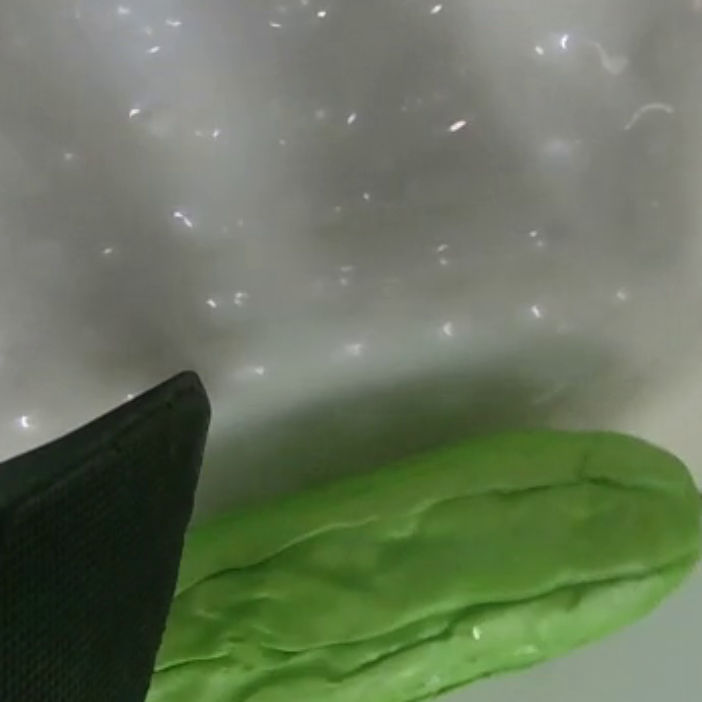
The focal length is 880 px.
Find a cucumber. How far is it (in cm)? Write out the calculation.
Pixel: (393, 587)
Edge pixels: (373, 472), (442, 692)
Span in the image = sqrt((442 - 373)^2 + (692 - 472)^2) = 231 px
Real span ≈ 3.9 cm
Distance = focal length * real span / span in the image = 880 * 3.9 / 231 = 14.9 cm
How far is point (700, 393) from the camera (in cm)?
19.9
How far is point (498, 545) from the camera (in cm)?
15.0
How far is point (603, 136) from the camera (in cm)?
14.0
